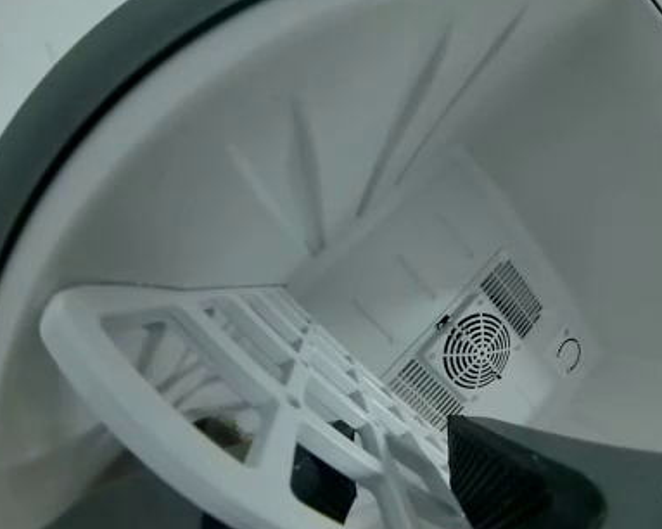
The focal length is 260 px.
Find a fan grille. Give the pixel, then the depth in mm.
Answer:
(479, 351), 218 mm

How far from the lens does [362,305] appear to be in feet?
0.745

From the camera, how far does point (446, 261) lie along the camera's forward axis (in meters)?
0.222

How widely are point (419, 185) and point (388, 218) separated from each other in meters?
0.042

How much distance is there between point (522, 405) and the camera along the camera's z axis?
0.219 m

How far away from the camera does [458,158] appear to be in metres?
0.220

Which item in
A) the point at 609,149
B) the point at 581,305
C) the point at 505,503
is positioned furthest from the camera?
the point at 581,305

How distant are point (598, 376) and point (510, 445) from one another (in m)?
0.327

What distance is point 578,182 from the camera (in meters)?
0.138

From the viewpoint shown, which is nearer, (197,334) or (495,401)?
(197,334)

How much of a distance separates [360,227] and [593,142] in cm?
19.1

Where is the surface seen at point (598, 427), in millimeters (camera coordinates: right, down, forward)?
(285, 183, 155)

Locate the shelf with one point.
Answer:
(227, 382)

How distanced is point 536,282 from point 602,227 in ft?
0.318

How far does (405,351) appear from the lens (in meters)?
0.224

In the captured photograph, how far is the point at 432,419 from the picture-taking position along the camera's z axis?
0.724 ft

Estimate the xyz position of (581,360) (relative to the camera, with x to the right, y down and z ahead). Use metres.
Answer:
(0.312, 0.122, 0.218)

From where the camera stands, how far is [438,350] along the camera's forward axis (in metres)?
0.221
